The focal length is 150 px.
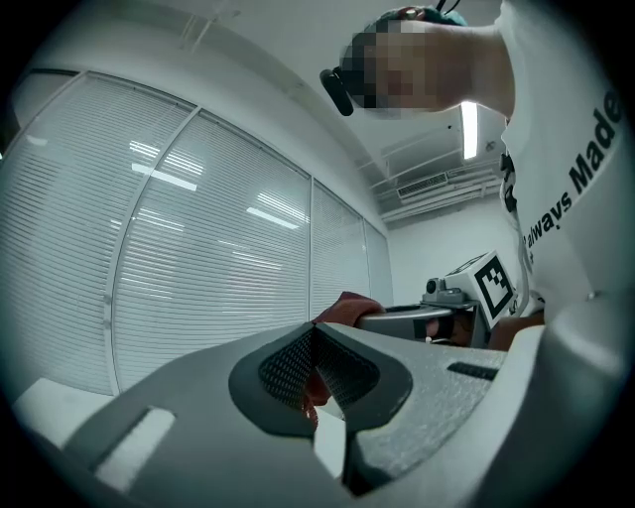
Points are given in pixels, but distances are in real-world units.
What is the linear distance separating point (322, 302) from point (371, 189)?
92.66 inches

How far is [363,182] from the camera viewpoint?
7.426 feet

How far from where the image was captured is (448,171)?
1980mm

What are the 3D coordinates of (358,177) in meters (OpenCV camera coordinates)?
(0.628, -1.164, 2.121)

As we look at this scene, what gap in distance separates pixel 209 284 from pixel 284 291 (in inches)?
15.50

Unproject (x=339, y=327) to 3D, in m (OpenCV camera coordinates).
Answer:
(0.015, 0.052, 0.096)

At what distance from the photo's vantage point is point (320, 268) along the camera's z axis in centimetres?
110.1

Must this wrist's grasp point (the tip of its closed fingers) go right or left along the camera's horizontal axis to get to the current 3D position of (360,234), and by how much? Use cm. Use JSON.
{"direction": "right", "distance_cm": 51.3}

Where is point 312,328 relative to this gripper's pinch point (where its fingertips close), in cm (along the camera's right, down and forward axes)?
(-1.2, -0.1, -1.4)

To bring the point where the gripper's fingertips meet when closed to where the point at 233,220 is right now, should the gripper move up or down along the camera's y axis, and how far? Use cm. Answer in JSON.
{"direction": "up", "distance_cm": 20.7}

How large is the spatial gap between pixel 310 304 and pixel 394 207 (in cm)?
268.4

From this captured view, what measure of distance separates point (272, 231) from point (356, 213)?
4.233 feet

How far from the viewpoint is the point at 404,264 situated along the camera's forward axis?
2.620m

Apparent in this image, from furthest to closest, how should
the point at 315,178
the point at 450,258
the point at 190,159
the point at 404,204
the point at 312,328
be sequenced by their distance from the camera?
the point at 404,204, the point at 450,258, the point at 315,178, the point at 190,159, the point at 312,328

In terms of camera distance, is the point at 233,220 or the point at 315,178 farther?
the point at 315,178

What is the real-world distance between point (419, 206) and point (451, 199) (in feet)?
2.067

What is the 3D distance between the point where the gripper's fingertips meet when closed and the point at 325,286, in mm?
1024

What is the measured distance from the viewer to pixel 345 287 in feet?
4.355

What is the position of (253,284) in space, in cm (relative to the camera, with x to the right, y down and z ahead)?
(-31.5, 15.6, 69.2)

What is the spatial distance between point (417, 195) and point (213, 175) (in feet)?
9.880

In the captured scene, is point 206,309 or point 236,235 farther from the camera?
point 236,235

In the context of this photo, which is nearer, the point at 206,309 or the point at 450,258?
the point at 206,309

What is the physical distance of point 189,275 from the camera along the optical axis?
1.569ft

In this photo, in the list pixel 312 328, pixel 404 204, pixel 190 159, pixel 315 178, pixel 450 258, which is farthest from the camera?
pixel 404 204

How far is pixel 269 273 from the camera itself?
77.1 cm

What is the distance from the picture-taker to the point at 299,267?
37.04 inches

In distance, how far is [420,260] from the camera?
247.1cm
